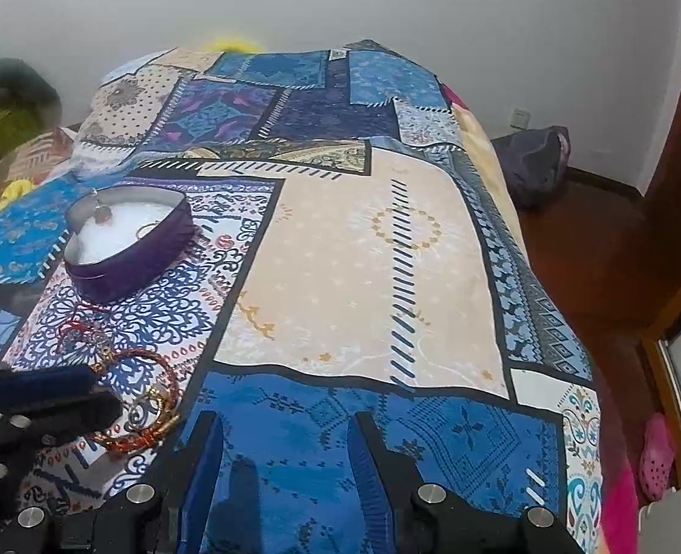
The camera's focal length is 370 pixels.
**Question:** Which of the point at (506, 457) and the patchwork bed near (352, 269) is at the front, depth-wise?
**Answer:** the point at (506, 457)

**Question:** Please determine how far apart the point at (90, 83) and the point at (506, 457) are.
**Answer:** 190.8 centimeters

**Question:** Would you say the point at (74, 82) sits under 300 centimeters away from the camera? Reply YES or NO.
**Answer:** YES

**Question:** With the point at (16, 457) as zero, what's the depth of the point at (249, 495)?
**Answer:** 4.2 centimeters

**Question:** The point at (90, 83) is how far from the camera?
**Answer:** 126.5 centimeters

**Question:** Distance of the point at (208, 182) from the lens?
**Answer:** 31.9 centimeters

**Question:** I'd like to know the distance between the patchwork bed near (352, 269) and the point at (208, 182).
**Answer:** 16.5 centimeters

